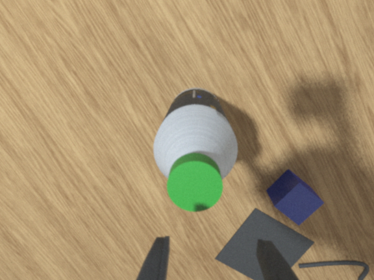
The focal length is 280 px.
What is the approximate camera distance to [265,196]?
14.27 inches

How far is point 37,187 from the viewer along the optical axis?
37.0 cm

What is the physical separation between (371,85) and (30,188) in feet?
1.452

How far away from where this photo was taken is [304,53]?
30.9 cm

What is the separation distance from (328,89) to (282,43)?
0.253 ft

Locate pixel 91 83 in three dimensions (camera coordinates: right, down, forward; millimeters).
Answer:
(-114, -67, 326)

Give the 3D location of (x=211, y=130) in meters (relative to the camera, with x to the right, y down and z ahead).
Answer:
(0.016, -0.007, 0.182)

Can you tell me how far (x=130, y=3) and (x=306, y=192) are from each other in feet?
0.940

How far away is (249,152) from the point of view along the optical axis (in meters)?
0.345

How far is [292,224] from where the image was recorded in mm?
373

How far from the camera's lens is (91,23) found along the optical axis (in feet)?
1.007

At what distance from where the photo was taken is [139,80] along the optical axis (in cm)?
32.3

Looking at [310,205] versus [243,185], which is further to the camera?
[243,185]

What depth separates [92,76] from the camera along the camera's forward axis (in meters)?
0.324

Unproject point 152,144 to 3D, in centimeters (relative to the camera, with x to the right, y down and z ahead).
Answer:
(-4.4, 0.5, 34.6)

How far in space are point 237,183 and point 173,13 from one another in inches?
8.53

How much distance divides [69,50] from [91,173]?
15.4 cm

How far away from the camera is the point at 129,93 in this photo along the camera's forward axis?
32.9cm

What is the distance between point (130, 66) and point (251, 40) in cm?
13.9

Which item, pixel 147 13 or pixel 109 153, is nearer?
pixel 147 13
